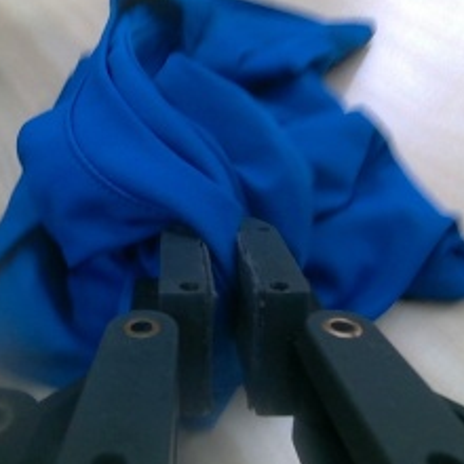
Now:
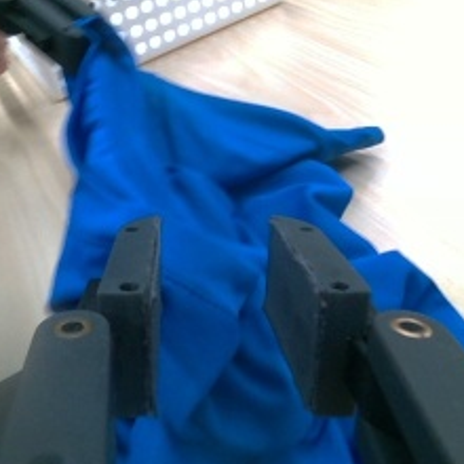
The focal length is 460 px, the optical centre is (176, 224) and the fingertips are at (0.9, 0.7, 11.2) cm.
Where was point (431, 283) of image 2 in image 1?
[384, 144]
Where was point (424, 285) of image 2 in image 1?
[379, 147]
